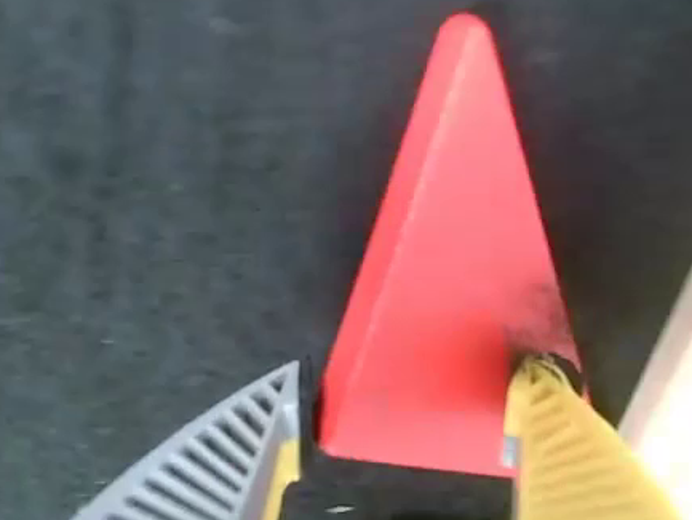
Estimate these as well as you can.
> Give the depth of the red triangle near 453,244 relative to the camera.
114 millimeters
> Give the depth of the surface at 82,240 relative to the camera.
118 millimeters
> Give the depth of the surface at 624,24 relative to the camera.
104 millimeters
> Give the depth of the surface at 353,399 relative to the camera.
125 millimeters
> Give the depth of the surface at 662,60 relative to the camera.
106 millimeters
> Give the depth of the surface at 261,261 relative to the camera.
120 millimeters
